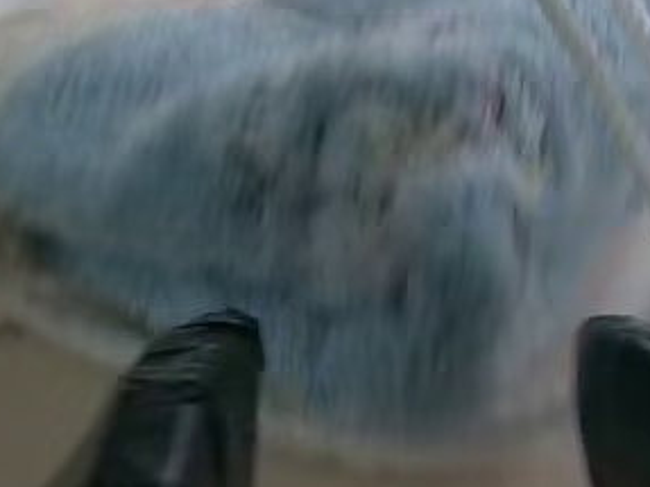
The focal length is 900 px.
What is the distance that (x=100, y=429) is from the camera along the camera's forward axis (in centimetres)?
6.9

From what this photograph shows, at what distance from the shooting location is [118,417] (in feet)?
0.229

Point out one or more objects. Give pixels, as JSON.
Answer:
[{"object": "light-blue towel", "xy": [336, 173]}]

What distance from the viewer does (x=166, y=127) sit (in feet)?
0.385

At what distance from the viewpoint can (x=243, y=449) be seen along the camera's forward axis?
8.2 cm

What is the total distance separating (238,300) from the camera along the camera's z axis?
11.7cm

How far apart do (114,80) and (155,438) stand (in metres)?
0.071

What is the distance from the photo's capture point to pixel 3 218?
132 mm

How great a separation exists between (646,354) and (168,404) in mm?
42

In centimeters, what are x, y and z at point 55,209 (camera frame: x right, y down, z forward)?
(-3.7, -0.5, 12.4)

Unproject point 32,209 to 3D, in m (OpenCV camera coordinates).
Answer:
(-0.041, -0.005, 0.126)

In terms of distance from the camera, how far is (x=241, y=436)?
83mm

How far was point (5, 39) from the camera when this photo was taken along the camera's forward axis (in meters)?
0.135
